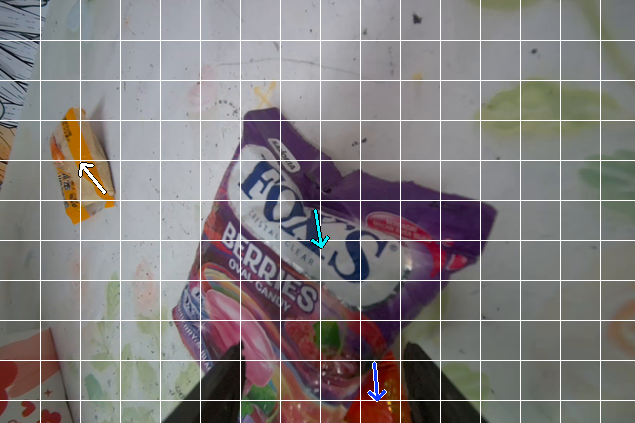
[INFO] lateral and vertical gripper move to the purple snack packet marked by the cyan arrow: 0.1 centimetres to the right / 3.8 centimetres up
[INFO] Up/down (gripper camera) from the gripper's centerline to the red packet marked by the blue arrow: down
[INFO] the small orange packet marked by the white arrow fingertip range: 30.3 centimetres
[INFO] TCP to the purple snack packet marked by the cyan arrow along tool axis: 1.7 centimetres
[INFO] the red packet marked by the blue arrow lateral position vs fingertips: 2.6 centimetres to the right
